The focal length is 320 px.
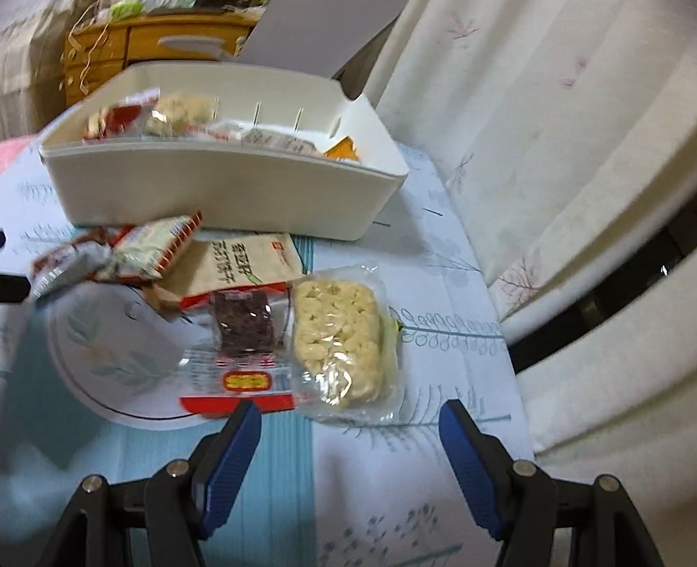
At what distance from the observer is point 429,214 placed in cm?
39.9

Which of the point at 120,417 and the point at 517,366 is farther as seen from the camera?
the point at 517,366

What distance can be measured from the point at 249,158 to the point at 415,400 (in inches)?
8.43

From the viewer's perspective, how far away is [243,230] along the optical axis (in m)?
0.269

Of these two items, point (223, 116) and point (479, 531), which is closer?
point (479, 531)

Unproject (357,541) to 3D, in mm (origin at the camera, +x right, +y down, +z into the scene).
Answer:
(5, 155, 147)

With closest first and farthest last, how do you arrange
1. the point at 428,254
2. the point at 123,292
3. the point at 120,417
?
1. the point at 120,417
2. the point at 123,292
3. the point at 428,254

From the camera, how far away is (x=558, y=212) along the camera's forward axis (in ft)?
0.806

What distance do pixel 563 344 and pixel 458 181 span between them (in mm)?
278

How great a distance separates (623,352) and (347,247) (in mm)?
260

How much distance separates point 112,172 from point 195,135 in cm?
11.5

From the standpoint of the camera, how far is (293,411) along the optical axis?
0.190 metres

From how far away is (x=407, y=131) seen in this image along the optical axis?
530 millimetres

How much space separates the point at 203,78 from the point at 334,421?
43.0 cm

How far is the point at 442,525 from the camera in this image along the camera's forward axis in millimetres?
167

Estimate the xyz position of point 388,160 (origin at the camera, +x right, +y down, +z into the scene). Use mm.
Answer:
(37, -117, 284)

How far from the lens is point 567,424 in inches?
8.03

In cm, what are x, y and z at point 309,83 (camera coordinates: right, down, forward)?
(-5.2, -27.3, 36.9)

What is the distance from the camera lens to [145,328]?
186 millimetres

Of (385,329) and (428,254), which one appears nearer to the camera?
(385,329)

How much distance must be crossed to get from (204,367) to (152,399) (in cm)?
4.1

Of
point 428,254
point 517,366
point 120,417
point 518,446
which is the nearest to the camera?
point 120,417

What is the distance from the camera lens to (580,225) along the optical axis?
0.706ft
